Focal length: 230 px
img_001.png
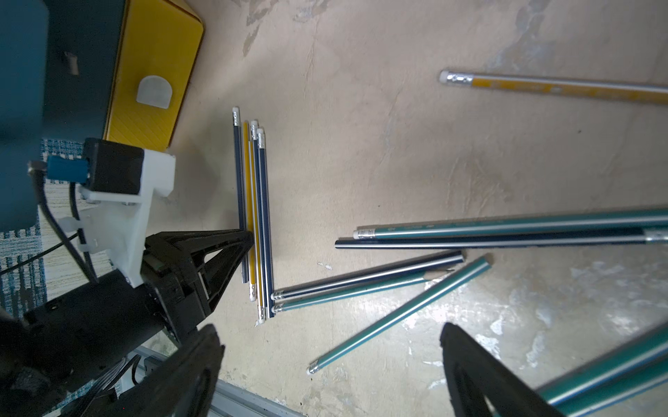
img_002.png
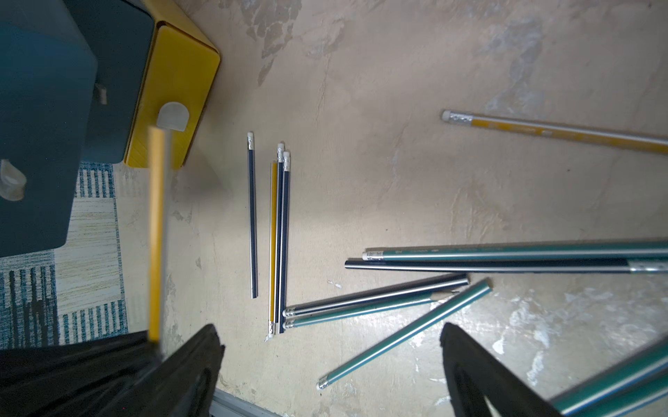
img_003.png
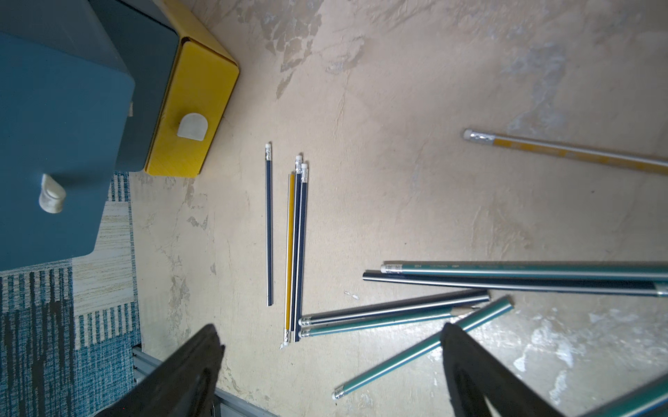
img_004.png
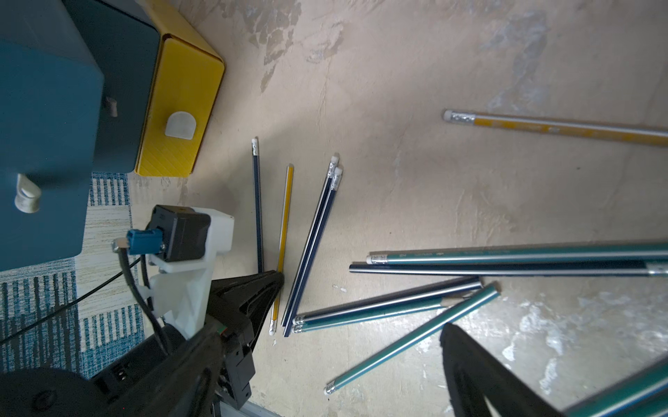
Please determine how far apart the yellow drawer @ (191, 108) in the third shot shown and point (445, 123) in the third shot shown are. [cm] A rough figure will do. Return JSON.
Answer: {"value_cm": 31}
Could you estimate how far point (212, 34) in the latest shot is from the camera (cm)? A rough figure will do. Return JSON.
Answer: {"value_cm": 34}
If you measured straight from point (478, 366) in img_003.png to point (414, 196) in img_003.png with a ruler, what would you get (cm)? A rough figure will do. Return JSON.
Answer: {"value_cm": 14}
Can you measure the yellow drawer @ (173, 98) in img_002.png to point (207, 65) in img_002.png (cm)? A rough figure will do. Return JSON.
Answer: {"value_cm": 6}
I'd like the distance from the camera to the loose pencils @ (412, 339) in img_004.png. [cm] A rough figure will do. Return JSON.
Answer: {"value_cm": 19}
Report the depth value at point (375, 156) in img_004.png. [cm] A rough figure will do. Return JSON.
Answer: {"value_cm": 20}
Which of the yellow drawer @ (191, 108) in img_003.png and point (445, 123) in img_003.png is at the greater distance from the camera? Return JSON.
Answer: {"value": "yellow drawer @ (191, 108) in img_003.png"}
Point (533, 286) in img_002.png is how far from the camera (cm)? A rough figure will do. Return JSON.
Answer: {"value_cm": 15}
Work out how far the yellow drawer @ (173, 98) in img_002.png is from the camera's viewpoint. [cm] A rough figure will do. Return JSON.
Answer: {"value_cm": 30}
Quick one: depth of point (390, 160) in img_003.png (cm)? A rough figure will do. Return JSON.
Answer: {"value_cm": 21}
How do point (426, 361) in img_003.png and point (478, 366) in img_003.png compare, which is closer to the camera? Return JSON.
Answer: {"value": "point (478, 366) in img_003.png"}
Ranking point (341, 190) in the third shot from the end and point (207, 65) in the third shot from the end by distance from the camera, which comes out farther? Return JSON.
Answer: {"value": "point (207, 65) in the third shot from the end"}
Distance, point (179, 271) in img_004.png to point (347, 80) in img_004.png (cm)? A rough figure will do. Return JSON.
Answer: {"value_cm": 20}
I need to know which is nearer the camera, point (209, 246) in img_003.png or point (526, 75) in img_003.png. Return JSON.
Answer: {"value": "point (526, 75) in img_003.png"}
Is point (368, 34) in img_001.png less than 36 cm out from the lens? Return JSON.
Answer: {"value": true}
